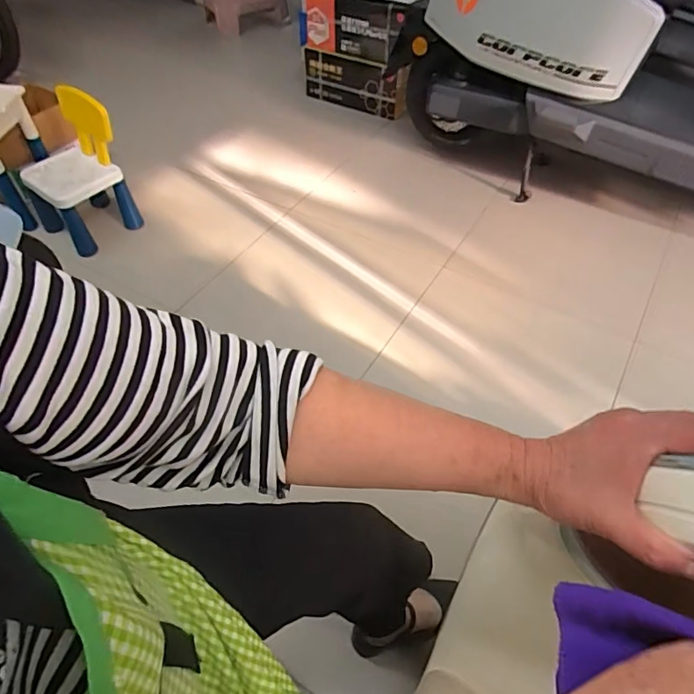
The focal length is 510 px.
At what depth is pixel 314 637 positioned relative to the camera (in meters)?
0.991

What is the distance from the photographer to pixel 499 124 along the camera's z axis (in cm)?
176.8

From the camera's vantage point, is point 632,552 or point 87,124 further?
point 87,124

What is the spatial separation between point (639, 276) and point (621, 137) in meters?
0.428

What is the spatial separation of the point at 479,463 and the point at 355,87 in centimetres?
232.9

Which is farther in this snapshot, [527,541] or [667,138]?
[667,138]

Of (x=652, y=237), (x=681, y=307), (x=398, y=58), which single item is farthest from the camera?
(x=398, y=58)

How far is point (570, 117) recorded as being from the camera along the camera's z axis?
159.5cm

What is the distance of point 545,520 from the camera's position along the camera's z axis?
581mm

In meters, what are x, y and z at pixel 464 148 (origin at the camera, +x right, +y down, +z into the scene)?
(0.456, -0.771, 2.032)

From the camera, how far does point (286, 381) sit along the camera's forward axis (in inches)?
12.77

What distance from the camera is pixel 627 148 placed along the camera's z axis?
1.620 m

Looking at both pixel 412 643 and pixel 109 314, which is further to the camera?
pixel 412 643

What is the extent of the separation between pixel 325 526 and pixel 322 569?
0.055m

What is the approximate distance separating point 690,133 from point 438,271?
0.843 metres

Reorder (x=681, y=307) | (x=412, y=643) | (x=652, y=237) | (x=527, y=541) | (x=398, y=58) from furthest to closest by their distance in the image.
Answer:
(x=398, y=58)
(x=652, y=237)
(x=681, y=307)
(x=412, y=643)
(x=527, y=541)

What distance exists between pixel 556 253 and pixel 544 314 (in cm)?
31.9

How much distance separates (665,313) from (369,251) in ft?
2.989

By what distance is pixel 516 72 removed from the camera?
165.0 centimetres

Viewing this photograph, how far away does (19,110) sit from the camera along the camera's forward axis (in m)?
1.691

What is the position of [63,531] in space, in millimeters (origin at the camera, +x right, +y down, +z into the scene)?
(-143, 93, 256)

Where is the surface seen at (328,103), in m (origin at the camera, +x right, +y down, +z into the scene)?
(-0.087, -1.118, 2.409)

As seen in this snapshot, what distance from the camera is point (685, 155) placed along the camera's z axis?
1.541 metres
